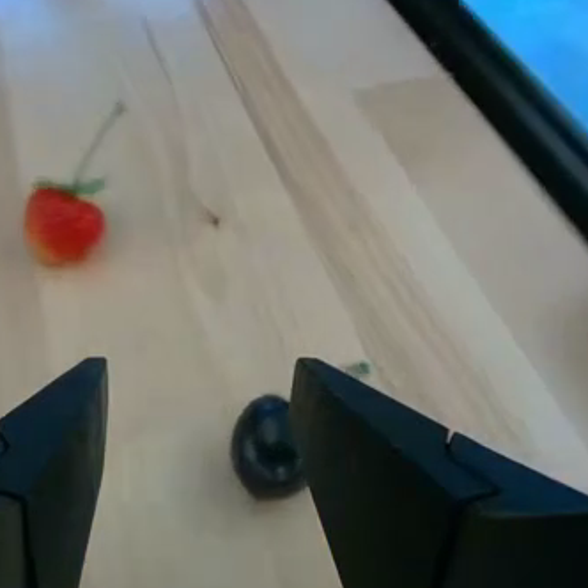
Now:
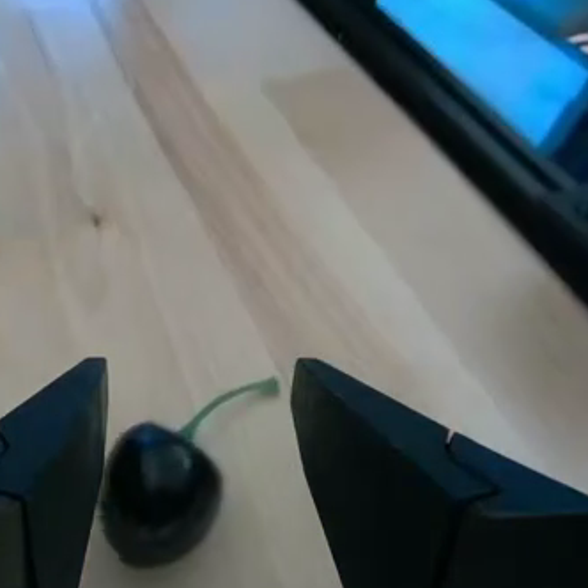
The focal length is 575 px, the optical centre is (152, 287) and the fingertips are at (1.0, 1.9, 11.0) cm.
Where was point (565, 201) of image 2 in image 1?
out of view
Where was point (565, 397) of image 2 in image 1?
out of view
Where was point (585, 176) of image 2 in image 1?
out of view
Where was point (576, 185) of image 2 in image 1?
out of view
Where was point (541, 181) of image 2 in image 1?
out of view
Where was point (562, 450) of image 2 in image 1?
out of view
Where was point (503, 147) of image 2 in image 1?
[579, 158]
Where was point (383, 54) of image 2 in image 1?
[469, 62]
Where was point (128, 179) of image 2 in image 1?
[239, 183]
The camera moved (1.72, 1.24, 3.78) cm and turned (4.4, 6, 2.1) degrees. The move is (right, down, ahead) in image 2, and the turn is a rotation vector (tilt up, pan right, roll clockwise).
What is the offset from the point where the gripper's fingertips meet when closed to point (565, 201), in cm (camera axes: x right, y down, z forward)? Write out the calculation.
In image 1: out of view, so can't triangulate
Estimated depth ≈ 17.0 cm
Right of the camera ≈ 12.4 cm
Down from the camera ≈ -2.6 cm
From the fingertips = (right, down, depth) - fingertips = (12.4, -2.6, 17.0) - (1.0, 1.9, 11.0) = (11.4, -4.5, 6.0) cm
Between the fingers? no
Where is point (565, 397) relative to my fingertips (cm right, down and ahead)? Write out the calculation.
In image 1: out of view, so can't triangulate
Estimated depth ≈ 14.0 cm
Right of the camera = (x - centre x) * depth / focal length = (565 - 152) * 14.0 / 575 = 10.1 cm
Down from the camera = (y - centre y) * depth / focal length = (397 - 287) * 14.0 / 575 = 2.7 cm
From the fingertips = (right, down, depth) - fingertips = (10.1, 2.7, 14.0) - (1.0, 1.9, 11.0) = (9.1, 0.8, 3.0) cm
Between the fingers? no
